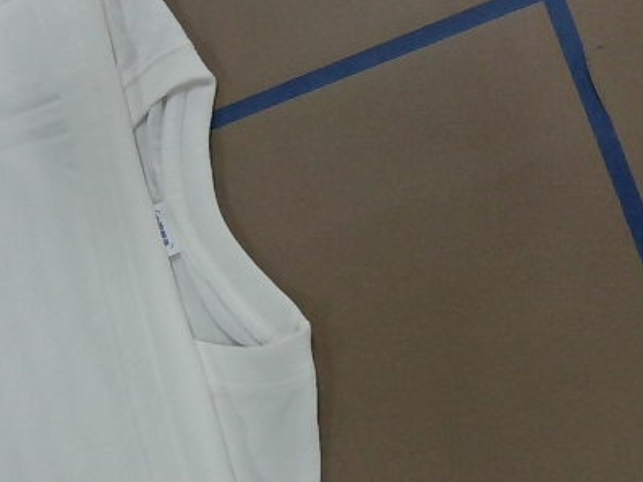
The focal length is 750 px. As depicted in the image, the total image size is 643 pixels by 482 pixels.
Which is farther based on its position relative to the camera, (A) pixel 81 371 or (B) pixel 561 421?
(A) pixel 81 371

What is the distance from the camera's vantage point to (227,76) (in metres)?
0.41

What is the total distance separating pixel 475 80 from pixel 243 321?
0.17 m

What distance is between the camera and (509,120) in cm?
37.9

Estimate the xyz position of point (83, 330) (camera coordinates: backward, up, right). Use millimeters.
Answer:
(-417, -50, -133)

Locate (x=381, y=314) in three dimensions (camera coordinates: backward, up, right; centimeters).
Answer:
(-38.9, -3.8, 3.1)

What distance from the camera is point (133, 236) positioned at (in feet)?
1.35

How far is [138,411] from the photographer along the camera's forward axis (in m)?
0.41

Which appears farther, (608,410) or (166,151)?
(166,151)

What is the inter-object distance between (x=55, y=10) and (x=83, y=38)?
2.5 centimetres

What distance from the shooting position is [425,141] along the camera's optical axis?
38.7 centimetres

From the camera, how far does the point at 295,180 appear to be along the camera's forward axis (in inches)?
15.73

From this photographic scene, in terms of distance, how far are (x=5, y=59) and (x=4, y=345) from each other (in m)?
0.17

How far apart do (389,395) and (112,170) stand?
0.20m

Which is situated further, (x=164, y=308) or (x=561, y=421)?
(x=164, y=308)

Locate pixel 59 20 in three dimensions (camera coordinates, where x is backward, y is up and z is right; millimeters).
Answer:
(-429, 129, -153)

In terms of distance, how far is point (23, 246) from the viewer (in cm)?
42.7

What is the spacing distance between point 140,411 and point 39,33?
0.743 ft

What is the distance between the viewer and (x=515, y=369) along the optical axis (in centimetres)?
37.6

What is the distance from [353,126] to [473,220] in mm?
79

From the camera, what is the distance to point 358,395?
0.39m
